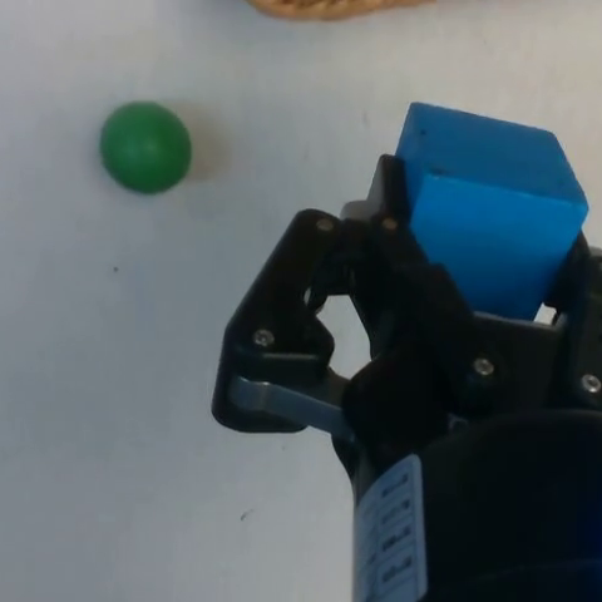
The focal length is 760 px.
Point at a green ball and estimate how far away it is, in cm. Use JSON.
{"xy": [146, 147], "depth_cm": 36.5}
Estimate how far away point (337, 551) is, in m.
0.61
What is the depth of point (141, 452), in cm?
52.5
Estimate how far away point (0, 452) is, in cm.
51.1
